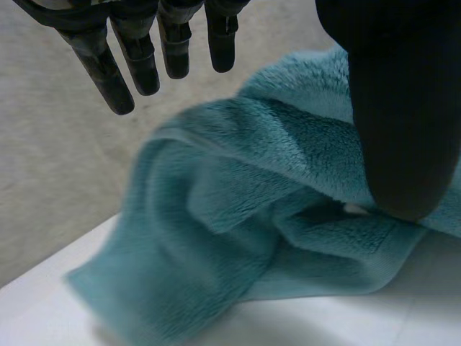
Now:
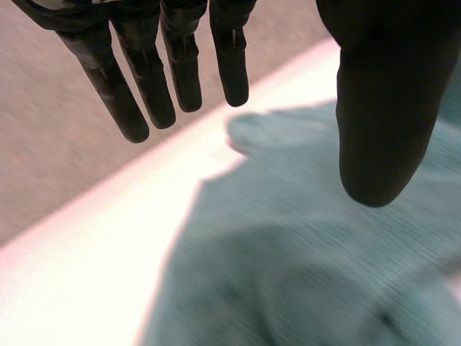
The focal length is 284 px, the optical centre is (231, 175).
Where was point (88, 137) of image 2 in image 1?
[17, 204]
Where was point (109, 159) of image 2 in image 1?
[46, 235]
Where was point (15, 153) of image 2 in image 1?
out of view
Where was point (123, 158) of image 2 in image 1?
[67, 232]
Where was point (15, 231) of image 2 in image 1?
out of view
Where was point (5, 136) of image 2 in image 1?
out of view
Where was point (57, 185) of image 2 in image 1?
out of view
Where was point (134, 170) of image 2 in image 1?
[82, 248]
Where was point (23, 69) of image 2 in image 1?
out of view
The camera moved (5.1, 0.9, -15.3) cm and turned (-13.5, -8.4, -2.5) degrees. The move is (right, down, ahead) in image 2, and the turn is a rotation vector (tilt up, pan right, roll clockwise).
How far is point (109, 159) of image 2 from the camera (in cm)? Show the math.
In image 1: (46, 235)
Lens distortion: small
With the camera's turn undone = (46, 235) rotated by (13.5, 8.4, 2.5) degrees = (102, 159)
Shift in x = 102 − 109 = -7 px, too small to triangulate
Depth ≈ 72.1 cm
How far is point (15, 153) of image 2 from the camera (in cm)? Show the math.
In image 1: out of view, so can't triangulate
Depth ≈ 62.2 cm
